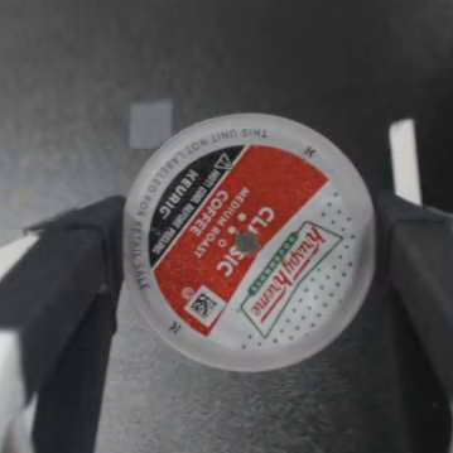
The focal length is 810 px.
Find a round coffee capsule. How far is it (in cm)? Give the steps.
Position in the image: (250, 221)
Edge pixels: (249, 114), (249, 370)
Apparent size = 370 − 114 = 256 px
Physical size ≈ 3.8 cm
Depth = focal length × physical size ÷ apparent size = 810 × 3.8 ÷ 256 = 12.0 cm
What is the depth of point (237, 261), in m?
0.120
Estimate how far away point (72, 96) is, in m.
0.358
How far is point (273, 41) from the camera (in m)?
0.350
